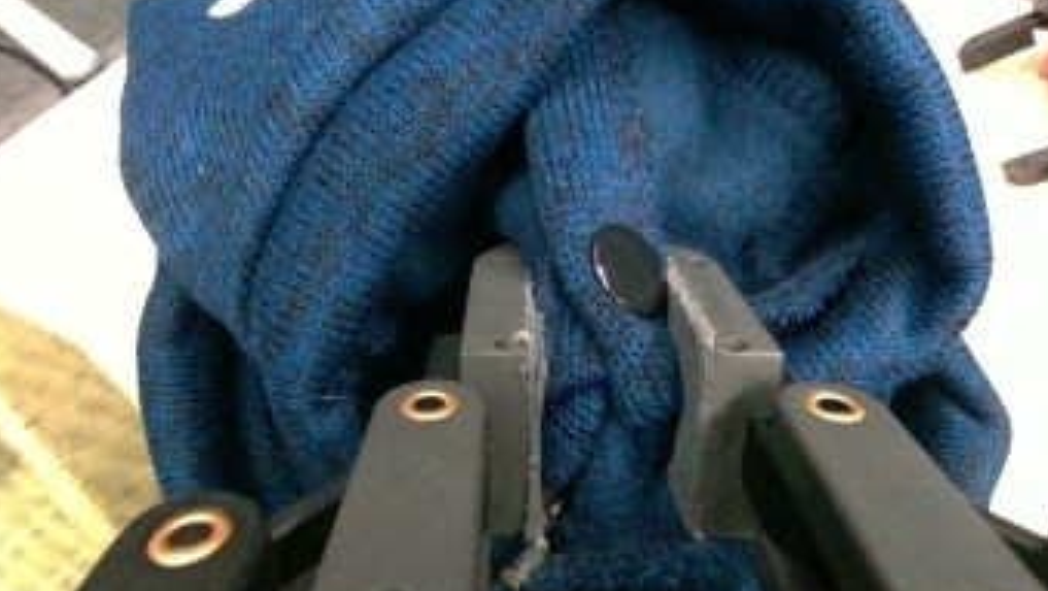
Along its longest axis, how long is the small dark button, in mm?
13
How far off is the small dark button from whoever took this picture, in mm?
90
Say the depth of the blue knit garment. Measure in mm.
92
